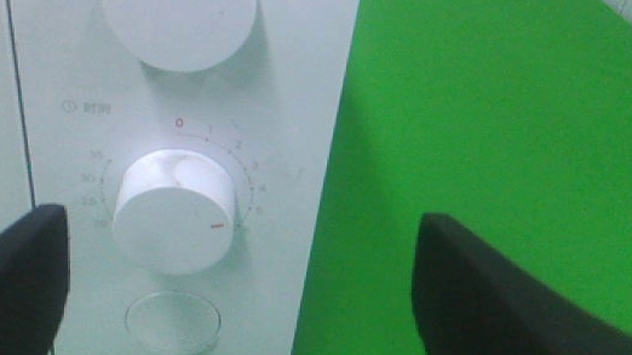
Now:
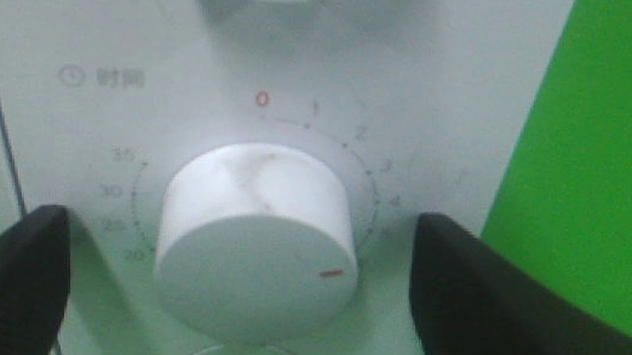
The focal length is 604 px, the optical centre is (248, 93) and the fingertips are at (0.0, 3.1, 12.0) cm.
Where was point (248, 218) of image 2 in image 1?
[166, 190]
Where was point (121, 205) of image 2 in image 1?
[94, 187]
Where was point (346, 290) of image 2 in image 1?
[226, 237]
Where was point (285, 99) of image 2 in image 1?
[192, 123]
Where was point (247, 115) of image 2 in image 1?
[171, 132]
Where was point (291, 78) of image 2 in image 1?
[195, 111]
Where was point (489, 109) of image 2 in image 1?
[310, 132]
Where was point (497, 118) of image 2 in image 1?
[315, 137]
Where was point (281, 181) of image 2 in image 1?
[188, 170]
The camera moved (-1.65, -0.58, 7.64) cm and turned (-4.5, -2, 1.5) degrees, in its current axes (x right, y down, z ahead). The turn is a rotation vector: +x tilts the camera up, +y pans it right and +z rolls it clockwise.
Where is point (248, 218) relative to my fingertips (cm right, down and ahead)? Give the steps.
In image 1: (166, 190)
Lens distortion: small
With the camera's turn undone = (166, 190) rotated by (4.5, 2, -1.5) degrees = (190, 143)
Disparity in y = 143 - 218 = -75 px
Pixels from centre = 143 - 93 = 50 px
Depth = (focal length * move down - pixels from centre * move ahead) / disparity = (604 * (-0.58) - 50 * 7.64) / (-75) = (-350.32 - 382) / (-75) = -732.32 / (-75) = 9.8 cm
Right of the camera = (x - centre x) * depth / focal length = (248 - 248) * 9.8 / 604 = 0.0 cm
Down from the camera = (y - centre y) * depth / focal length = (218 - 93) * 9.8 / 604 = 2.0 cm
From the fingertips = (right, down, depth) - fingertips = (0.0, 2.0, 9.8) - (0.0, 3.1, 12.0) = (0.0, -1.1, -2.2) cm
Would closing now pinch that exact spot? no
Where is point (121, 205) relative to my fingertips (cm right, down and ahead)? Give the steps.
In image 1: (94, 187)
Lens distortion: small
With the camera's turn undone = (94, 187) rotated by (4.5, 2, -1.5) degrees = (119, 142)
Disparity in y = 142 - 205 = -63 px
Pixels from centre = 142 - 93 = 49 px
Depth = (focal length * move down - pixels from centre * move ahead) / disparity = (604 * (-0.58) - 49 * 7.64) / (-63) = (-350.32 - 374.36) / (-63) = -724.68 / (-63) = 11.5 cm
Right of the camera = (x - centre x) * depth / focal length = (121 - 248) * 11.5 / 604 = -2.4 cm
Down from the camera = (y - centre y) * depth / focal length = (205 - 93) * 11.5 / 604 = 2.1 cm
From the fingertips = (right, down, depth) - fingertips = (-2.4, 2.1, 11.5) - (0.0, 3.1, 12.0) = (-2.4, -1.0, -0.5) cm
Would closing now pinch that exact spot? maybe
